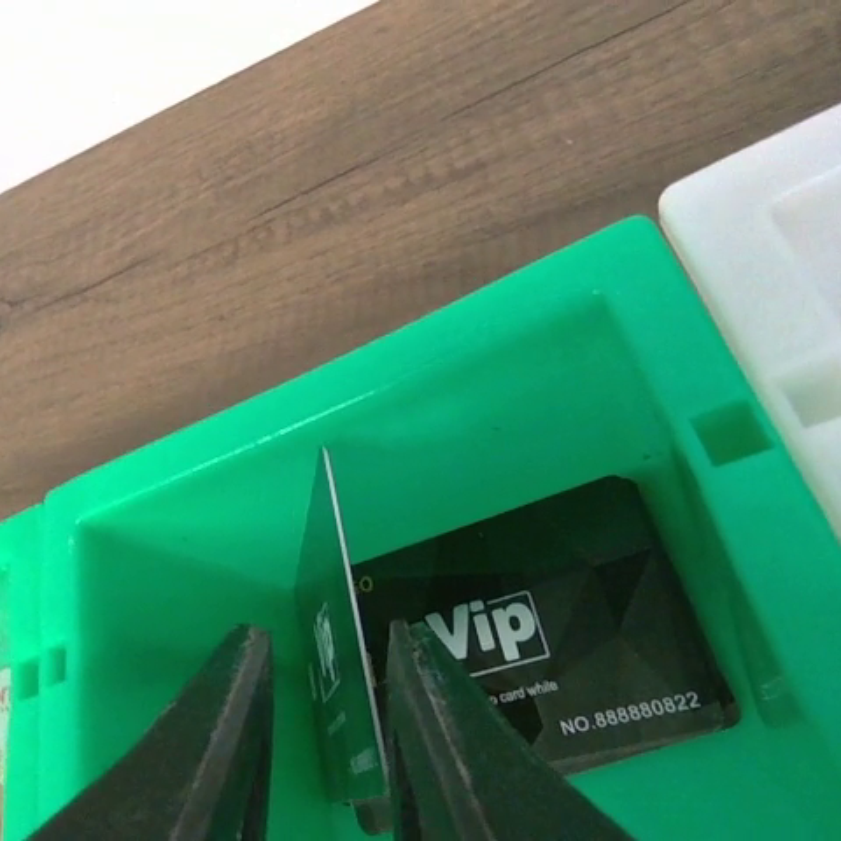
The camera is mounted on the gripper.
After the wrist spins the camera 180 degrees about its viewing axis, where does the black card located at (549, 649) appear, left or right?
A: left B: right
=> A
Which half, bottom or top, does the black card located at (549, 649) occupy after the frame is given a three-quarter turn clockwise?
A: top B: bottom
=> A
